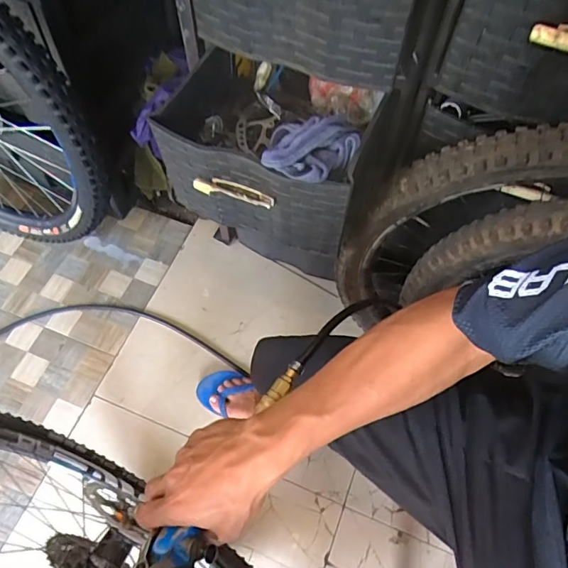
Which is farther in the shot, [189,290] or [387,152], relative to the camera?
[189,290]

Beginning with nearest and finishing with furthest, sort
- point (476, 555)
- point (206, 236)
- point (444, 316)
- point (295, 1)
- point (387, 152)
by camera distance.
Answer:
point (444, 316) → point (476, 555) → point (295, 1) → point (387, 152) → point (206, 236)

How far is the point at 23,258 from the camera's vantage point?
1.211m

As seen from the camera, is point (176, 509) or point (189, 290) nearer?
point (176, 509)

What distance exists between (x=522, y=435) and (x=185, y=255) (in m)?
0.922

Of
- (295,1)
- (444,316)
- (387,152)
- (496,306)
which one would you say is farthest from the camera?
(387,152)

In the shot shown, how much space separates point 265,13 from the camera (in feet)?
1.951

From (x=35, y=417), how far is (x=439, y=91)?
102.1 centimetres

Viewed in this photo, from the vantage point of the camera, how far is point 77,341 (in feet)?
3.644

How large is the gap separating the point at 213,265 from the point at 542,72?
0.843 metres

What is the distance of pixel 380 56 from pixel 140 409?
85.2 cm

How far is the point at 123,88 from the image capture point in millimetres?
1098

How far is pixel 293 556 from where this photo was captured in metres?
0.908

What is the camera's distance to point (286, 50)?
62.7 centimetres

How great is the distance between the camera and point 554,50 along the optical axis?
0.492m

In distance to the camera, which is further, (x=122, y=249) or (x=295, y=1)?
(x=122, y=249)

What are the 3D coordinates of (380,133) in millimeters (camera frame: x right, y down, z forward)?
(160, -250, 773)

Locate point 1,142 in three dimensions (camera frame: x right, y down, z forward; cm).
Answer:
(-60.4, -30.3, 99.4)

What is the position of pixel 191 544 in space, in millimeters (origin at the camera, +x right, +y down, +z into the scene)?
(-83, 233, 415)

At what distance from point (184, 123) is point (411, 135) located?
374 mm

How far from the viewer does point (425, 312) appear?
1.344 feet

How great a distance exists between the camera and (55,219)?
3.673 ft

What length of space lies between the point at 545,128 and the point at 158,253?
3.080 ft
